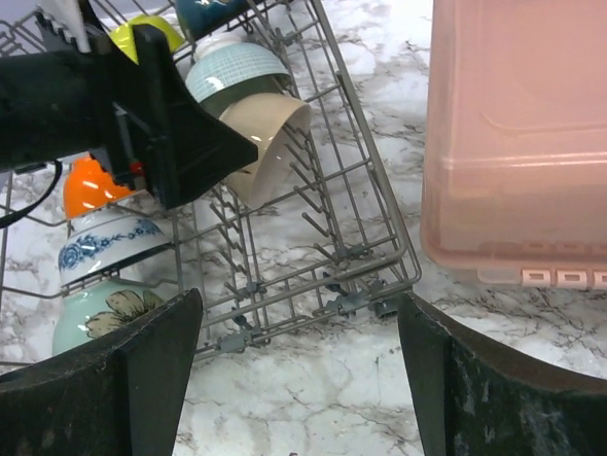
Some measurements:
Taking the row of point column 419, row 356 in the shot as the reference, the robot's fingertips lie above it.
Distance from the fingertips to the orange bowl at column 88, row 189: 14.4 inches.
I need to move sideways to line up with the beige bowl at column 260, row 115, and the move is 1.5 inches left.
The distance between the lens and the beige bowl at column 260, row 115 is 13.9 inches.
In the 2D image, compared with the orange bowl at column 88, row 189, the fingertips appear lower.
